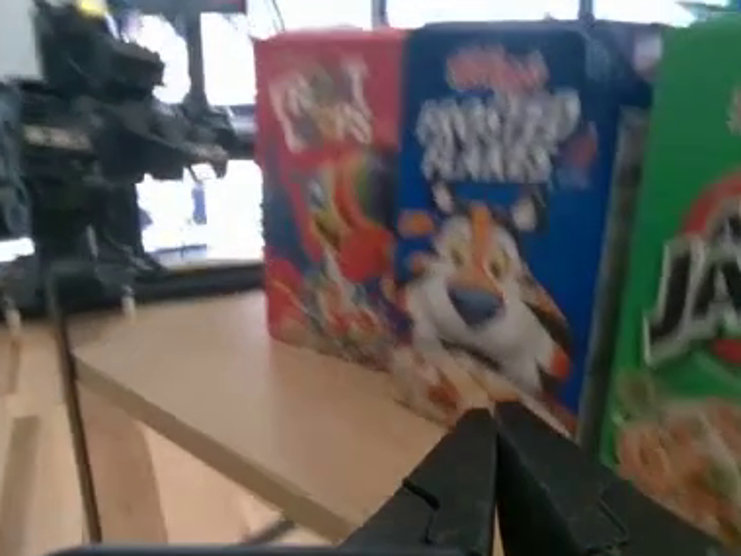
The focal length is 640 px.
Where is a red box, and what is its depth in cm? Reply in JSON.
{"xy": [328, 71], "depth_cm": 21.8}
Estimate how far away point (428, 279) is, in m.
0.197
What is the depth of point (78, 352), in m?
0.250
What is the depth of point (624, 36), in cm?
14.6
